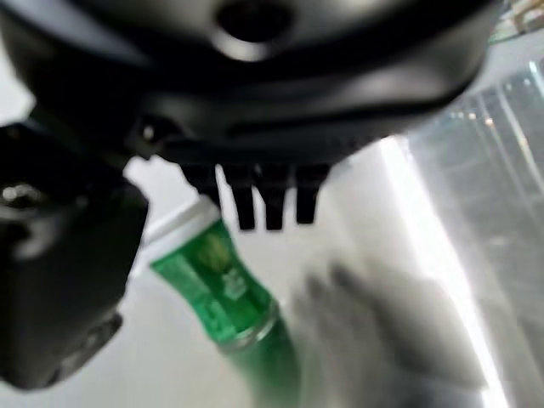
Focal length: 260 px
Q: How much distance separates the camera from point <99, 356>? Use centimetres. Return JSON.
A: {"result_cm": 25.9}
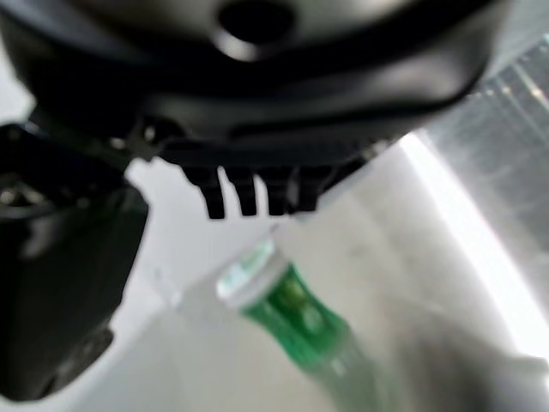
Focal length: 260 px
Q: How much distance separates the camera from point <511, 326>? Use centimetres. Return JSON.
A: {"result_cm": 10.9}
